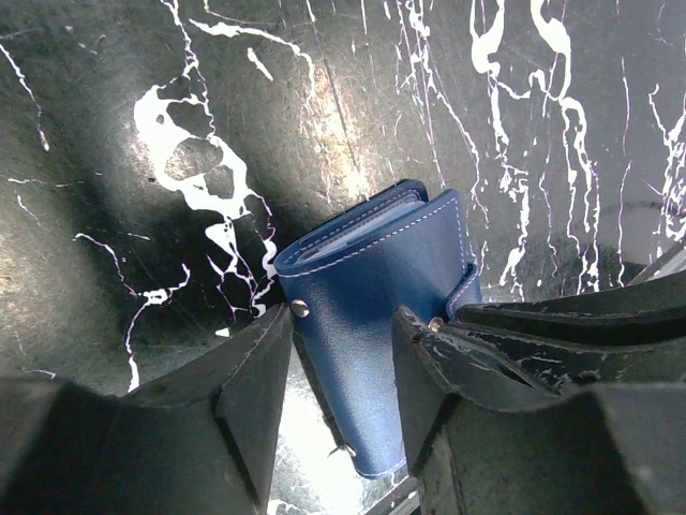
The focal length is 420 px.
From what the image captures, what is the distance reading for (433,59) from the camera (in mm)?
160

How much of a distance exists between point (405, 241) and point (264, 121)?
6.4 cm

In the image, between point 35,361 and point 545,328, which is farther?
point 545,328

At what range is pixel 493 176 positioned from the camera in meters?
0.19

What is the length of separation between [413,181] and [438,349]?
0.09 metres

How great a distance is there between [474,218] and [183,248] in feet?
0.42

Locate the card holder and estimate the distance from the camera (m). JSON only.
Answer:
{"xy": [375, 280], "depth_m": 0.148}

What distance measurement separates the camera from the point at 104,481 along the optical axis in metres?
0.04

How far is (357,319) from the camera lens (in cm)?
14.9

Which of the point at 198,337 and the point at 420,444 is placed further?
the point at 198,337

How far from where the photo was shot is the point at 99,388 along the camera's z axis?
12.6 centimetres

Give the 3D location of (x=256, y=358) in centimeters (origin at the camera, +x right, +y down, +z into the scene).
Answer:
(-2.0, 2.2, 9.6)

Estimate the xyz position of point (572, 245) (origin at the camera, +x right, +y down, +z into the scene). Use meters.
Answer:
(0.131, -0.009, 0.239)

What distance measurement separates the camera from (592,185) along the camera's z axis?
0.770 ft

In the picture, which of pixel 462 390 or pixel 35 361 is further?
pixel 35 361

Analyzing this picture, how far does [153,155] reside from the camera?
0.389ft

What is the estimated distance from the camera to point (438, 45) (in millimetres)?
159

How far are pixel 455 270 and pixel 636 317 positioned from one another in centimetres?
7.5
